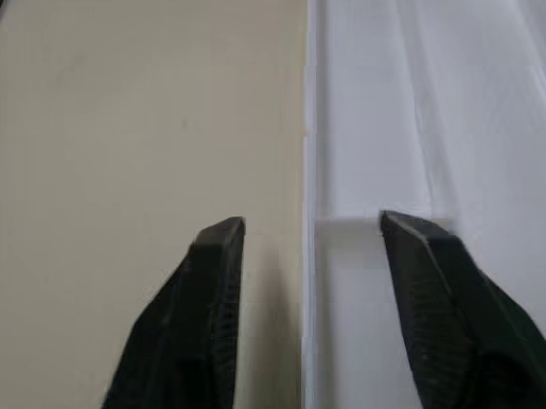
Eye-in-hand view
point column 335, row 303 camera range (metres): 0.115
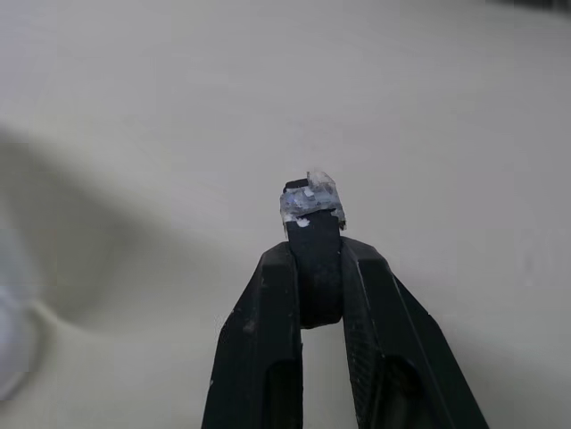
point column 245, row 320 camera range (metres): 0.068
